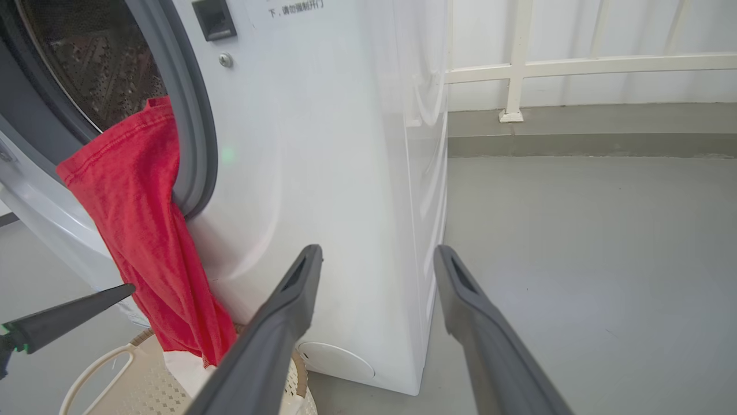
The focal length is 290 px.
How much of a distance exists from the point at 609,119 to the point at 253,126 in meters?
1.121

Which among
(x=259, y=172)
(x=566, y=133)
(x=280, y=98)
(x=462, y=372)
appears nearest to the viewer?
(x=280, y=98)

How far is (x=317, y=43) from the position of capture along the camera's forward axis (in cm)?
16.7

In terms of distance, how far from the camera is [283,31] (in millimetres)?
167

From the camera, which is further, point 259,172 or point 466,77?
point 466,77

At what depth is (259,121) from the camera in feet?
0.730

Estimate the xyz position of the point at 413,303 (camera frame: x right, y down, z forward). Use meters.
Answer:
(0.050, 0.107, 0.311)

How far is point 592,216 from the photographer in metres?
0.667

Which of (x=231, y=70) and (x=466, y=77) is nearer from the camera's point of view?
(x=231, y=70)

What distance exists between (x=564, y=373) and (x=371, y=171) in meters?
0.436

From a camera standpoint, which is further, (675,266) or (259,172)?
(675,266)

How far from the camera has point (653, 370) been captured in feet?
1.204

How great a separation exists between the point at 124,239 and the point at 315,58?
0.847 ft

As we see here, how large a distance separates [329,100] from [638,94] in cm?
124.7

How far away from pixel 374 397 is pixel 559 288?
1.291 feet

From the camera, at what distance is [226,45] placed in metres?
0.200

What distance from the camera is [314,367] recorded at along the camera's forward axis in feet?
1.452

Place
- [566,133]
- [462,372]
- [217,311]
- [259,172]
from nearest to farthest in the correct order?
1. [259,172]
2. [217,311]
3. [462,372]
4. [566,133]

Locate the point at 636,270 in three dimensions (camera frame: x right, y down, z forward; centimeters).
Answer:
(50.9, 11.9, 51.4)

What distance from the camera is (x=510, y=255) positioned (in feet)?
2.016

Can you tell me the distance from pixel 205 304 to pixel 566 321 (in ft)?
1.795

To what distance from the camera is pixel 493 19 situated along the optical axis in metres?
0.906

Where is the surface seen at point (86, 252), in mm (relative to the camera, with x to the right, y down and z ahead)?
(-378, 60, 361)
